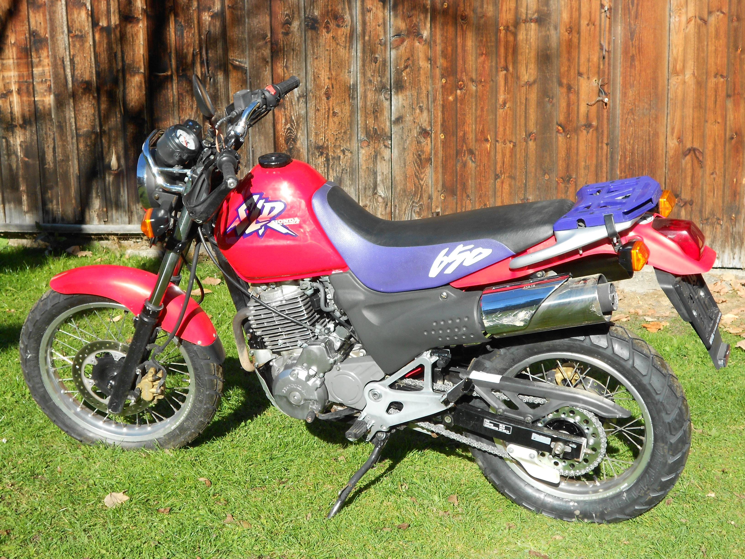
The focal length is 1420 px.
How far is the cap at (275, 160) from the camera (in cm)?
397.9
